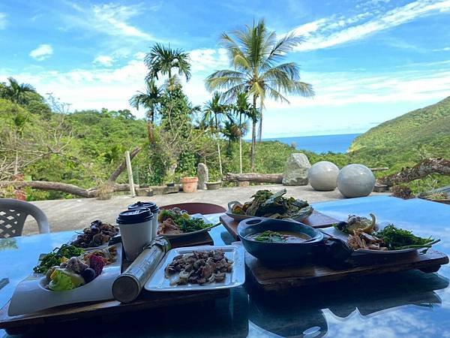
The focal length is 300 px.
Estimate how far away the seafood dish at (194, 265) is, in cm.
73.0
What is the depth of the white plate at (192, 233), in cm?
103.8
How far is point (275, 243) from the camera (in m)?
0.745
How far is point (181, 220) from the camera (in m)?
1.123
